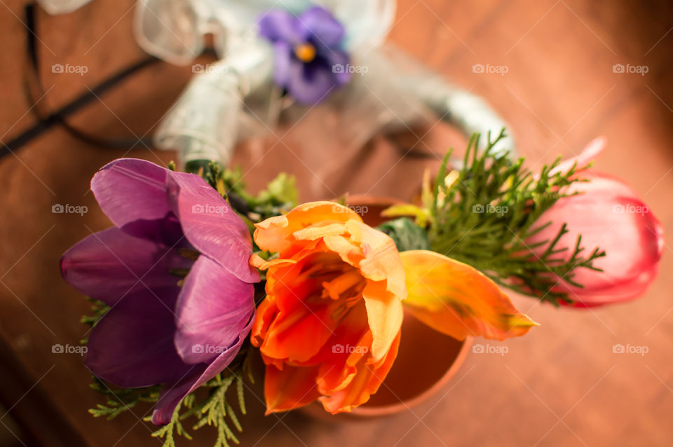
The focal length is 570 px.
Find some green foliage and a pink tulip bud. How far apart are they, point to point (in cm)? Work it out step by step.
Green foliage: pixel (504, 221), depth ~ 19.9 cm
Pink tulip bud: pixel (606, 232), depth ~ 18.5 cm
Offset across the image ~ 2.9 cm
Depth offset = 19.9 - 18.5 = 1.4 cm
Straight-line distance = sqrt(offset across the image**2 + depth offset**2) = sqrt(2.9**2 + 1.4**2) = 3.2 cm
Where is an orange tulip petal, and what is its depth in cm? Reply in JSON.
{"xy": [458, 299], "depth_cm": 16.0}
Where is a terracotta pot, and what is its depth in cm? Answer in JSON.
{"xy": [413, 355], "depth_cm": 21.5}
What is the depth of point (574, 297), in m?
0.197
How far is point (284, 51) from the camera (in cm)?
27.5
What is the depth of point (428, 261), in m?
0.154
